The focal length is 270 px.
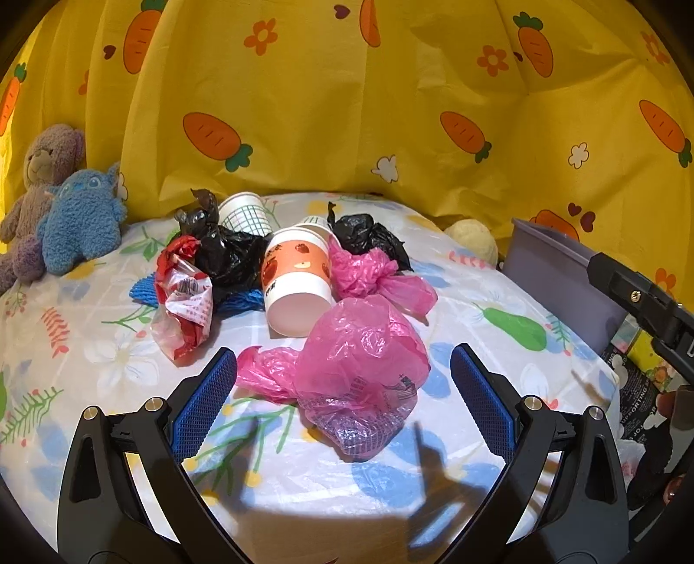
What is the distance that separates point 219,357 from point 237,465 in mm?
81

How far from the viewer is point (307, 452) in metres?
0.13

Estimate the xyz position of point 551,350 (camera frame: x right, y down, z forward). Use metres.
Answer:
(0.220, 0.078, 0.208)

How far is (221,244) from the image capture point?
23.0cm

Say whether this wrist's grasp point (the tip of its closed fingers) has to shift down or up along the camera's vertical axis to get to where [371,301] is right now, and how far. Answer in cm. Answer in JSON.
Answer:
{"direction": "up", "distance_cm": 2.3}

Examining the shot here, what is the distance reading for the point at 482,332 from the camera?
23.4 centimetres

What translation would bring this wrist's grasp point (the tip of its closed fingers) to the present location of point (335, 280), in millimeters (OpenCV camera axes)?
(-7, -31, 117)

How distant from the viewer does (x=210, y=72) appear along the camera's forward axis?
1.112 feet

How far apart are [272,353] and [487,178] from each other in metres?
0.68

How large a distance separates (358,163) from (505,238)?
0.44 metres

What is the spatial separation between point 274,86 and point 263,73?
0.130 ft

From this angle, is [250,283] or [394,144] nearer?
[250,283]

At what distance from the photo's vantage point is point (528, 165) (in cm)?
50.9

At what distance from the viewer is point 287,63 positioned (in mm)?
342

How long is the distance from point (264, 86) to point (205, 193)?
0.31 metres

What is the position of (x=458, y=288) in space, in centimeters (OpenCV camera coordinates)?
(13.9, 1.4, 29.9)

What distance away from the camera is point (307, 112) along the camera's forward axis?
0.39m

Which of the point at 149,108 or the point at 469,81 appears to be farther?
the point at 469,81

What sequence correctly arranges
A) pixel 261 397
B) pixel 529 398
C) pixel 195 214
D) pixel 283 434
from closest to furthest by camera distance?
1. pixel 529 398
2. pixel 283 434
3. pixel 261 397
4. pixel 195 214

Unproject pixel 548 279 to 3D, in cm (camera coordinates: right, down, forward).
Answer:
(26.6, 0.4, 26.7)

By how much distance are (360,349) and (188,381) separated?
0.235 ft

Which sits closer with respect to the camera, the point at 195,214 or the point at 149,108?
the point at 195,214

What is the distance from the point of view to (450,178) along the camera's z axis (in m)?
0.58

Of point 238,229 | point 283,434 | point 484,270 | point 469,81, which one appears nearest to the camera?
point 283,434

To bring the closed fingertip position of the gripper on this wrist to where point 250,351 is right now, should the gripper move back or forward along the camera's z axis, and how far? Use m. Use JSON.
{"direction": "forward", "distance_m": 0.026}

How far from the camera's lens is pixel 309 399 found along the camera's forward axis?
0.406 feet

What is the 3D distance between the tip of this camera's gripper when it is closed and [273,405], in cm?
7.5
